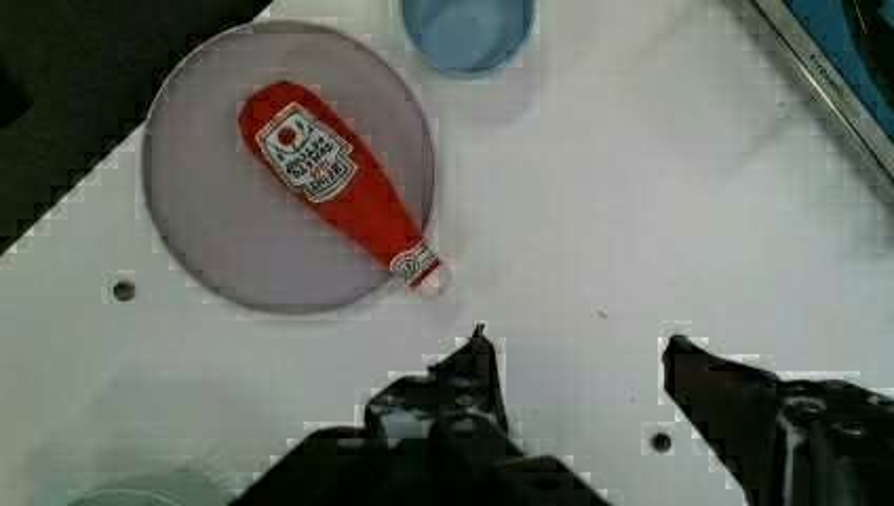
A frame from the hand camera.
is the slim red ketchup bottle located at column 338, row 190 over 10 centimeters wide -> No
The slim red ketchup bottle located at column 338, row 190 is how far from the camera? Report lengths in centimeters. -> Approximately 50.9 centimeters
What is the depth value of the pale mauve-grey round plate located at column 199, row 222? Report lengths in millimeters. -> Approximately 524 millimeters
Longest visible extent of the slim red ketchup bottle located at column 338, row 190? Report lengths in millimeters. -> Approximately 214 millimeters
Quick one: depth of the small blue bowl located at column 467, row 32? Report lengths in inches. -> Approximately 21.5 inches
